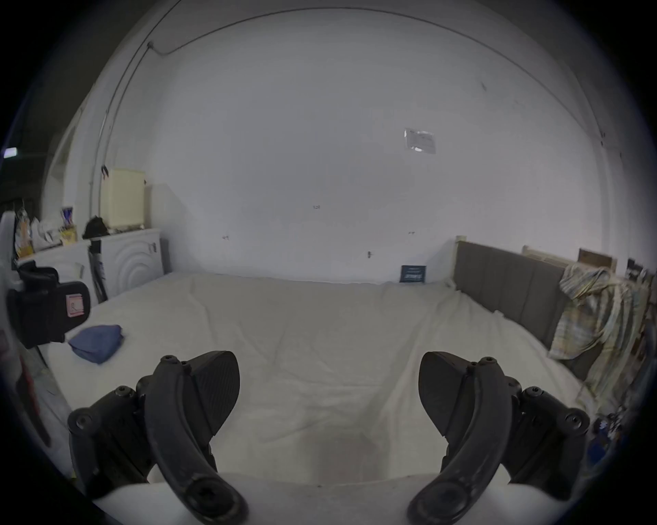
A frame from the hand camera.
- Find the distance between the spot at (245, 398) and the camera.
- 33.8cm
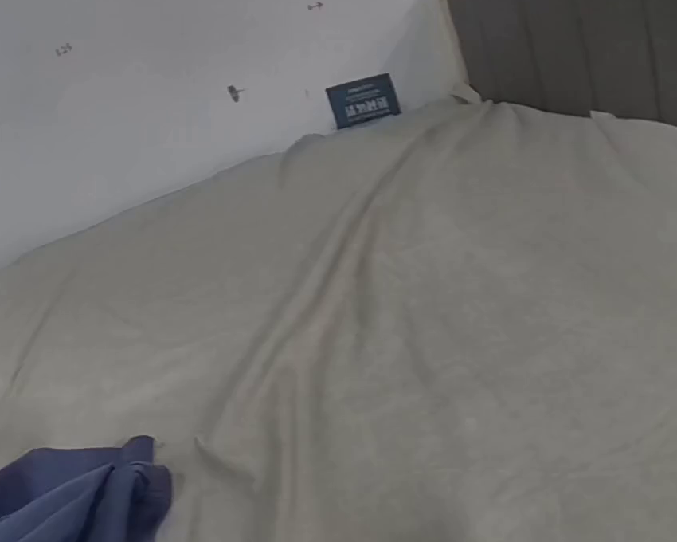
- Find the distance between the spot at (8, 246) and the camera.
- 105.6cm
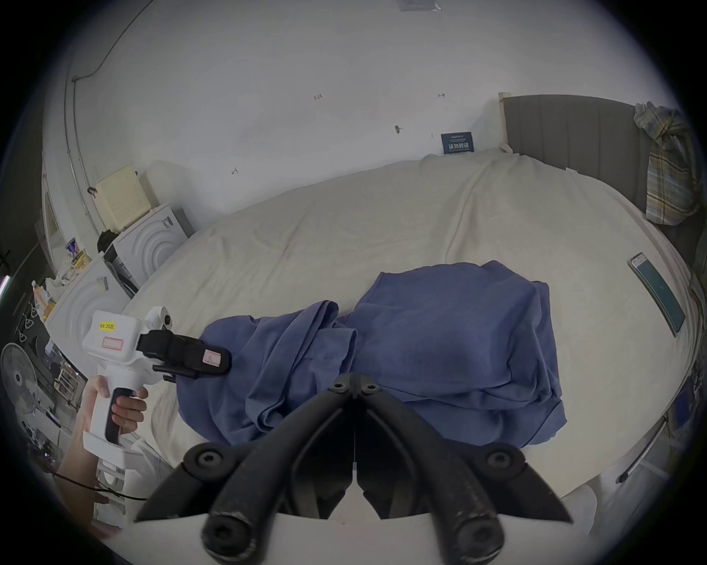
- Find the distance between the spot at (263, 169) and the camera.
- 105.3cm
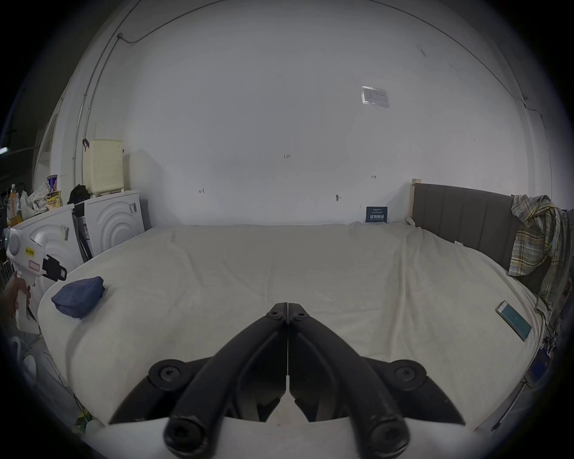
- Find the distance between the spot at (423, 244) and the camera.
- 61.7cm
